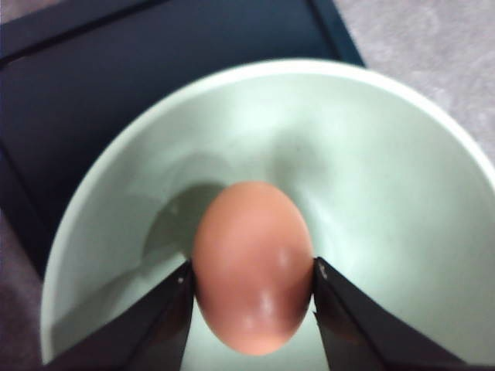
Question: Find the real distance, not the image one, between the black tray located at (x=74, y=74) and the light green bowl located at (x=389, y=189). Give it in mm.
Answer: 131 mm

